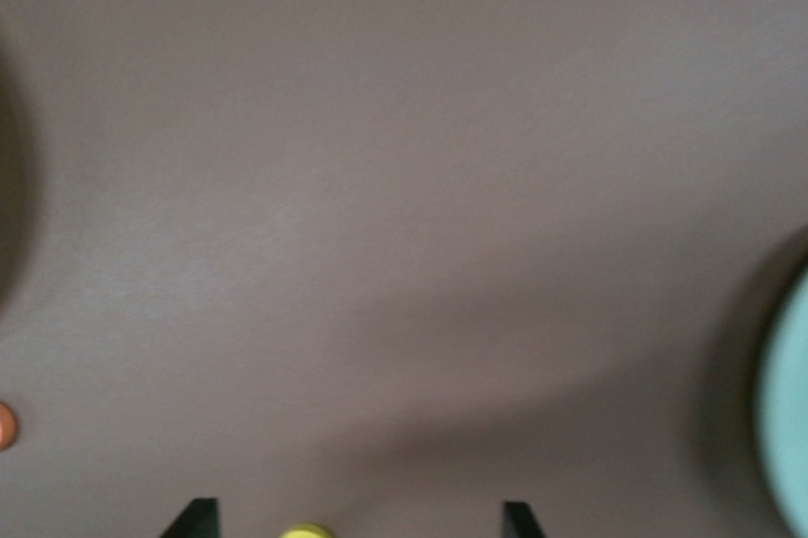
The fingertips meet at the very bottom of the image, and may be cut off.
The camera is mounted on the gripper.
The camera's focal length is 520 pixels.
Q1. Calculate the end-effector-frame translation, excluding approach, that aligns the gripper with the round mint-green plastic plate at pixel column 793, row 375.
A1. The alignment correction needed for the round mint-green plastic plate at pixel column 793, row 375 in the gripper's own frame is 182 millimeters right and 32 millimeters up.

